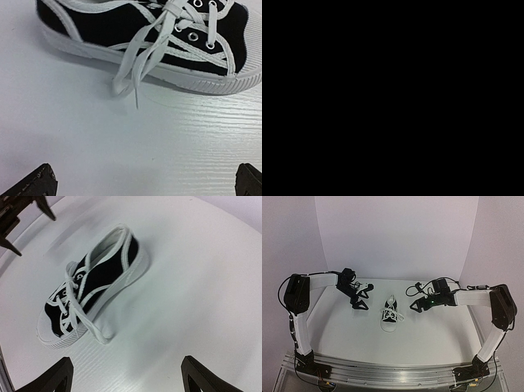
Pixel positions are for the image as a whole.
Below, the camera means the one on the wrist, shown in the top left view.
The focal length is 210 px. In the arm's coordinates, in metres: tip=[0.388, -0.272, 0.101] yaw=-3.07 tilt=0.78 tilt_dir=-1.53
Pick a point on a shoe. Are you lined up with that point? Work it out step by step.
Shoe: pixel (140, 30)
Going straight down, the gripper lands at: (144, 162)
Offset right in the image: about -0.004 m
Offset up in the image: about 0.102 m
Image right, in the arm's axes = (cos(yaw), sin(yaw)) = (cos(-3.07), sin(-3.07)) = (-0.997, -0.072)
Image up, in the arm's axes = (-sin(yaw), cos(yaw)) = (0.072, -0.997)
Move = offset right * image right + offset up * image up = -0.004 * (-0.997, -0.072) + 0.102 * (0.072, -0.997) = (0.011, -0.101) m
Target = tip + move = (0.388, -0.272) + (0.011, -0.101) = (0.399, -0.373) m
Length of the move = sqrt(0.011^2 + (-0.101)^2) = 0.102 m
Lined up (within 0.02 m)? 0.102 >= 0.02, so no
